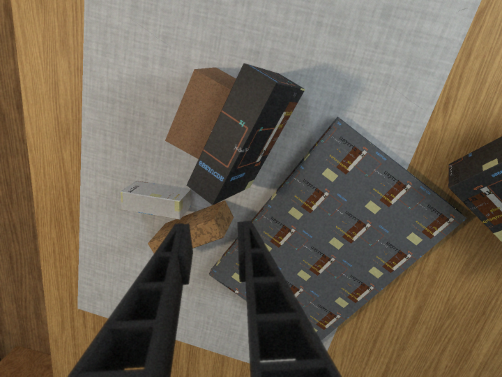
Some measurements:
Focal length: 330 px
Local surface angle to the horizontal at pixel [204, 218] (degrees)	90
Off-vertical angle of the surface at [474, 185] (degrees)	67
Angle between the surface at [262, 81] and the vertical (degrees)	73
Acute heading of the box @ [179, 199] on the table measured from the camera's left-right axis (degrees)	5
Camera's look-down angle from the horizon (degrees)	67
